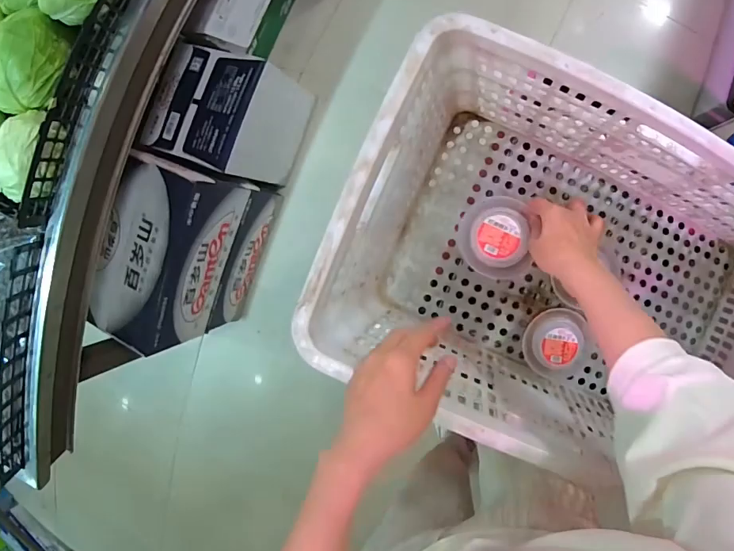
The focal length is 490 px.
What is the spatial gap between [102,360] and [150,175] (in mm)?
426

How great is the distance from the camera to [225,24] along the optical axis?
0.992m

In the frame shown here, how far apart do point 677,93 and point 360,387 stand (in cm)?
128.6

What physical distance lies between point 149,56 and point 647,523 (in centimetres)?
77.2

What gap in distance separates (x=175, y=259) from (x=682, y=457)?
2.904 ft

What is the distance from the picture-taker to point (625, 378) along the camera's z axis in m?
0.359

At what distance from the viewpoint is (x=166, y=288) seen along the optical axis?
3.001 feet

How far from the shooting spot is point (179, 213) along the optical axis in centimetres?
87.6

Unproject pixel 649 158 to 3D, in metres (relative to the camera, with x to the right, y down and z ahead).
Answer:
(0.330, -0.147, 0.499)

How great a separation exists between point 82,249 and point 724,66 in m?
1.409

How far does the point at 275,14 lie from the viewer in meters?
1.185

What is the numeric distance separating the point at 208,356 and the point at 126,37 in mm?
1064

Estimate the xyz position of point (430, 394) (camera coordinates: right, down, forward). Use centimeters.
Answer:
(4.9, 9.3, 37.1)

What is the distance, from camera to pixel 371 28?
1.231 metres

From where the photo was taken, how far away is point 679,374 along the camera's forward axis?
0.316 meters

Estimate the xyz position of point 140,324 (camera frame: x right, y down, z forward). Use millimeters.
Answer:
(-468, 89, 918)

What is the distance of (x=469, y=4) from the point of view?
3.737ft

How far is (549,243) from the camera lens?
478 mm
